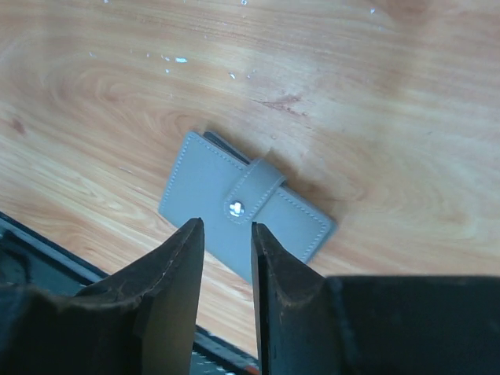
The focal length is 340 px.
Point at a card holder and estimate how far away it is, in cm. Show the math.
Location: (225, 189)
Opposite edges: (176, 159), (307, 260)
Size in pixels = √((307 - 176)² + (260 - 159)²) = 165 px
Physical size ≈ 10.6 cm
Depth = focal length · physical size / size in pixels = 340 · 10.6 / 165 = 21.8 cm
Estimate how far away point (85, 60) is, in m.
0.252
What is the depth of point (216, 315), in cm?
27.9
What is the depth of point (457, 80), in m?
0.156
